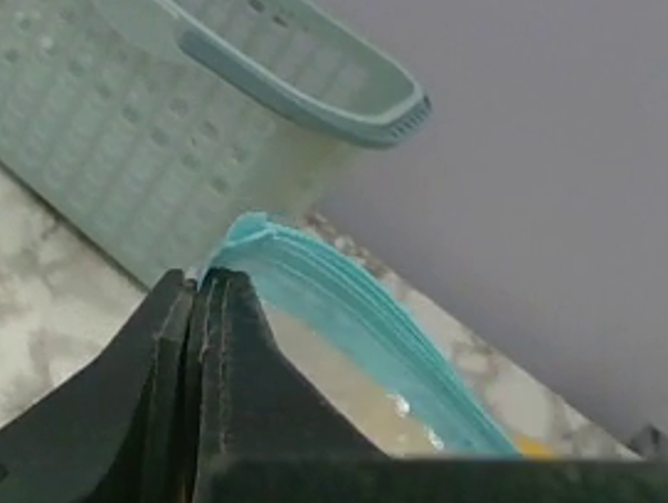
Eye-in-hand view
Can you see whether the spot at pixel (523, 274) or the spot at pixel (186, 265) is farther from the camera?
the spot at pixel (523, 274)
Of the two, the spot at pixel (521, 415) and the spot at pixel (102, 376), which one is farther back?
the spot at pixel (521, 415)
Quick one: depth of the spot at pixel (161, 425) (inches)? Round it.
3 inches
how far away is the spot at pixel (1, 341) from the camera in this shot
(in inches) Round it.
19 inches
